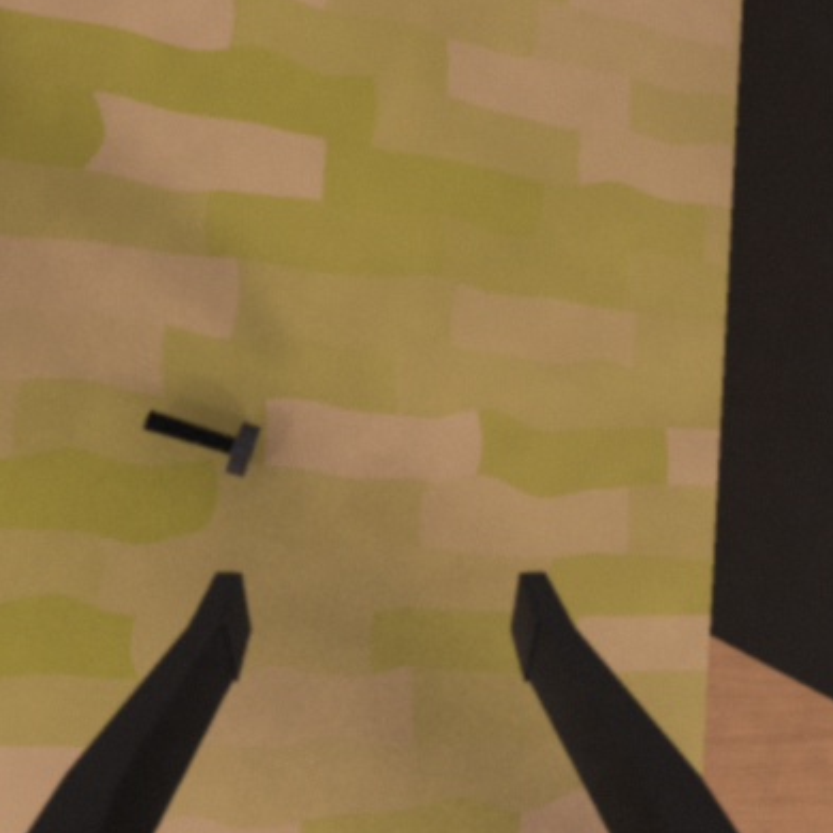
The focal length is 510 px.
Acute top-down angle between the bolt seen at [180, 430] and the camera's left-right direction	18°
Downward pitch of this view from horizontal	75°
